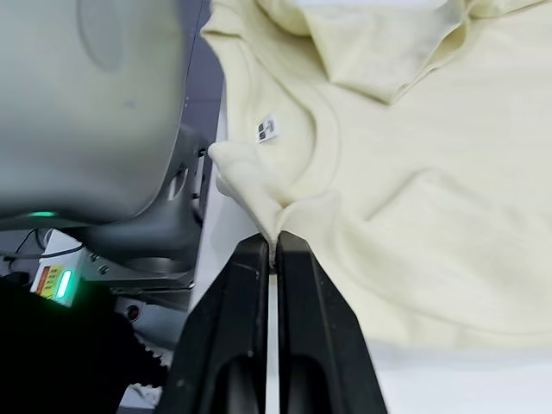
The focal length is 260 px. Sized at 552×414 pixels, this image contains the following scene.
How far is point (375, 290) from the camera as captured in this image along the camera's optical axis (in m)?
0.130

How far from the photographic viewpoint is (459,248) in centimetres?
14.3

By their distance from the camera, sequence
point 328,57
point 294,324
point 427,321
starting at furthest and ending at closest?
point 328,57 → point 427,321 → point 294,324

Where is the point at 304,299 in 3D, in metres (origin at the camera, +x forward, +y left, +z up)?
(0.063, -0.007, -0.019)

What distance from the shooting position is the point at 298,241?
0.083m

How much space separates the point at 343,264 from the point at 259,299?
2.98 inches

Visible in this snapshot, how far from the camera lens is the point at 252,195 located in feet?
0.324

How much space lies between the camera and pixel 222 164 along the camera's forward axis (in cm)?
10.2

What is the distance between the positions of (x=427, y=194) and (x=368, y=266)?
0.217 ft

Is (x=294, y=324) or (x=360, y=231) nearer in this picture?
(x=294, y=324)

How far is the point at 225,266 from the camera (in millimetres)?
73

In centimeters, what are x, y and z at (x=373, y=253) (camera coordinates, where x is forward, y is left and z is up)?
(13.2, -5.0, -1.6)

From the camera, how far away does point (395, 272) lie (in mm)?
131

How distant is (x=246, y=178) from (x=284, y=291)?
51 millimetres

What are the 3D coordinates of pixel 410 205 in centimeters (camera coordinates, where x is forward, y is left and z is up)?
(15.2, -7.9, 0.9)

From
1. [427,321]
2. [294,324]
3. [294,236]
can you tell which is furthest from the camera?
[427,321]

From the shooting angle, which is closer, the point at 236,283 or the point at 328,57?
the point at 236,283

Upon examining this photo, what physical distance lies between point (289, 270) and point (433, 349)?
106 millimetres

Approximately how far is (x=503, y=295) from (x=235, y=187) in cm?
14.6

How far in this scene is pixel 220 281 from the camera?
68 mm

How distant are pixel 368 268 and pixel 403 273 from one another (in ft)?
0.057

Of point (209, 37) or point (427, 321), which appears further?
point (209, 37)

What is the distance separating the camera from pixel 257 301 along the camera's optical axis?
0.063m
